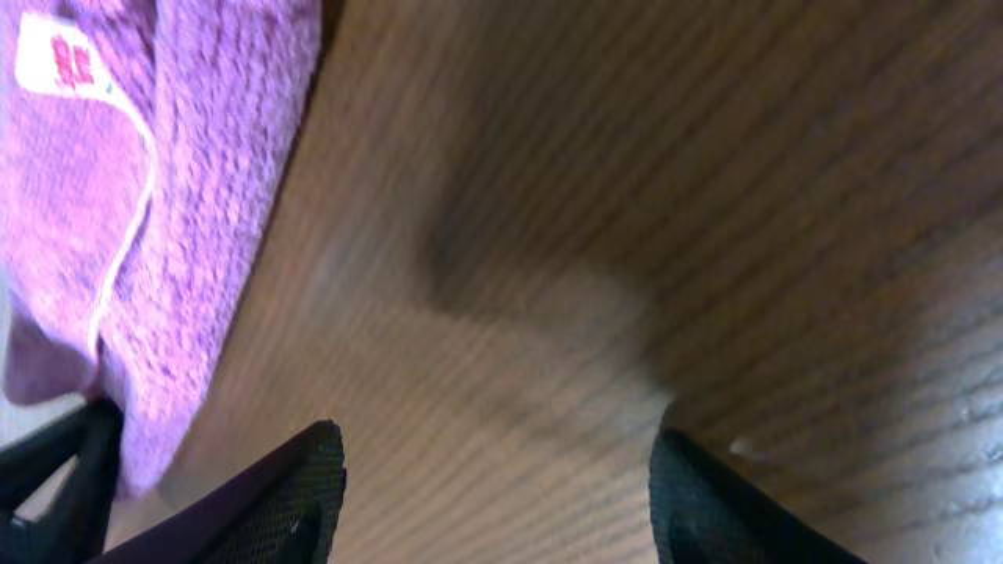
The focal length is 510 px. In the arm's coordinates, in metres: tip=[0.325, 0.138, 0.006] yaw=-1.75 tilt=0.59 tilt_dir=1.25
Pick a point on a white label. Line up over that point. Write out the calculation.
White label: pixel (60, 69)
Spot straight below the gripper: (545, 416)
Offset right in the image: about -0.128 m
Offset up in the image: about 0.071 m
Image right, in the arm's axes = (cos(yaw), sin(yaw)) = (cos(-1.75), sin(-1.75)) = (-0.178, -0.984)
Image up, in the arm's axes = (-sin(yaw), cos(yaw)) = (0.984, -0.178)
Move = offset right * image right + offset up * image up = -0.128 * (-0.178, -0.984) + 0.071 * (0.984, -0.178) = (0.093, 0.113) m
Goal = tip + move = (0.325, 0.138) + (0.093, 0.113) = (0.418, 0.251) m
Length of the move = sqrt(0.093^2 + 0.113^2) = 0.146 m
Lined up already (within 0.02 m)? 0.146 >= 0.02, so no
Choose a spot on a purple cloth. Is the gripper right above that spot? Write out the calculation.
Purple cloth: pixel (210, 60)
Spot straight below the gripper: (545, 416)
Offset right in the image: about -0.069 m
Offset up in the image: about 0.072 m
Image right, in the arm's axes = (cos(yaw), sin(yaw)) = (cos(-1.75), sin(-1.75)) = (-0.178, -0.984)
Image up, in the arm's axes = (-sin(yaw), cos(yaw)) = (0.984, -0.178)
Move = offset right * image right + offset up * image up = -0.069 * (-0.178, -0.984) + 0.072 * (0.984, -0.178) = (0.083, 0.055) m
Goal = tip + move = (0.325, 0.138) + (0.083, 0.055) = (0.408, 0.193) m
Length of the move = sqrt(0.083^2 + 0.055^2) = 0.100 m
Lined up (within 0.02 m)? 0.100 >= 0.02, so no
